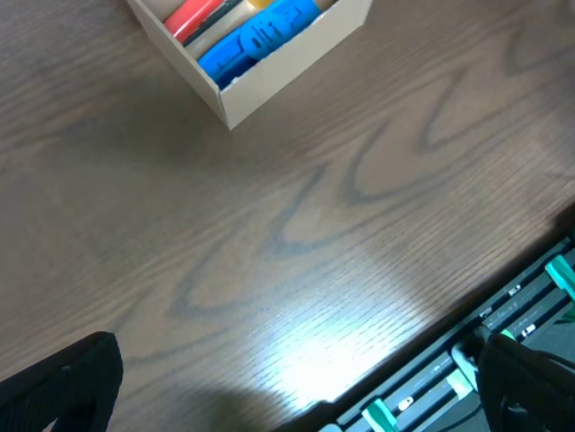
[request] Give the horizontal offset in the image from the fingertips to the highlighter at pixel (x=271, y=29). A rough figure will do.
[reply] left: 1 inch
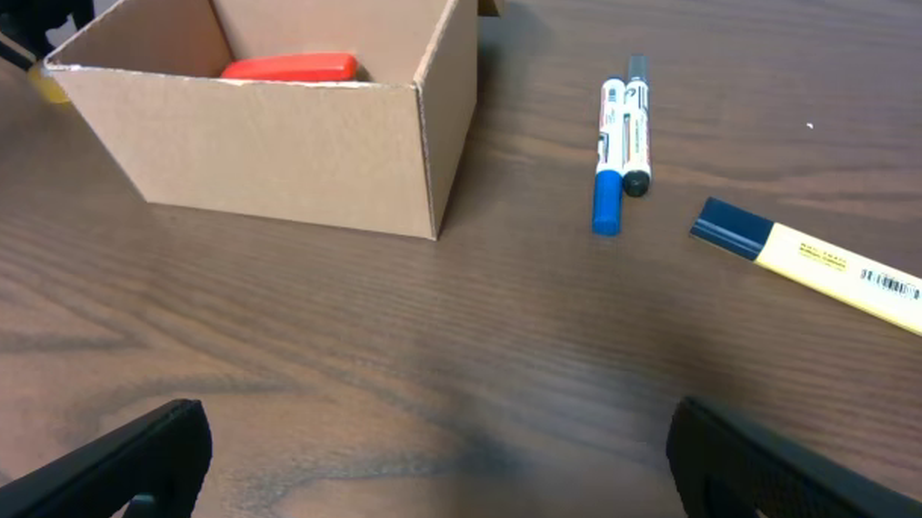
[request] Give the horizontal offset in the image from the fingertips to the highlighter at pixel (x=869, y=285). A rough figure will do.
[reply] right: 8 inches
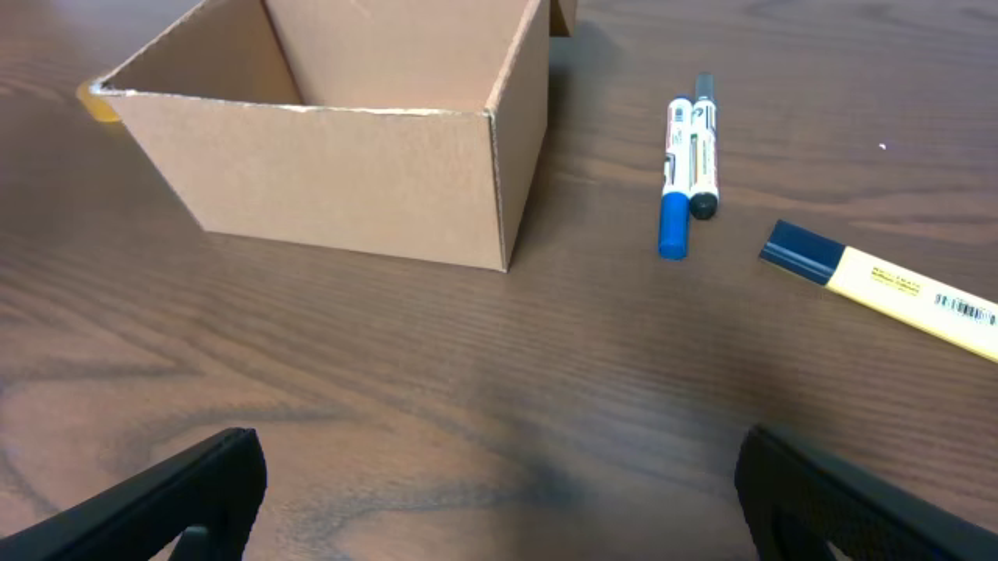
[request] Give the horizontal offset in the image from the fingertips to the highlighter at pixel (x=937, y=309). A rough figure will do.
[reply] right: 8 inches
